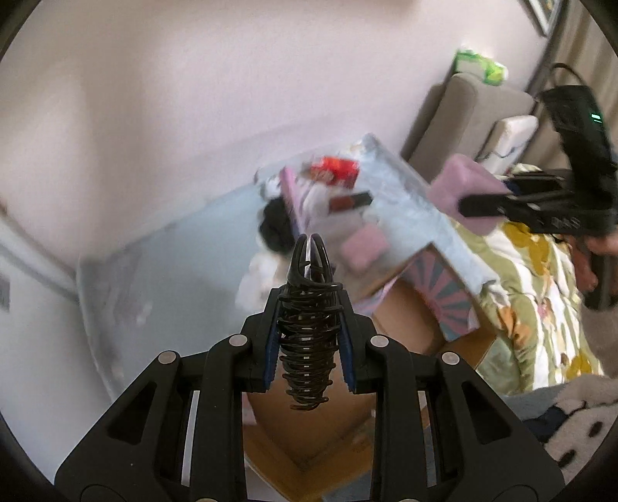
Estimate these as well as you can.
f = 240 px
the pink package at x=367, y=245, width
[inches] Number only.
2.2
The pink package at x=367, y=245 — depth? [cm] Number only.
38.7
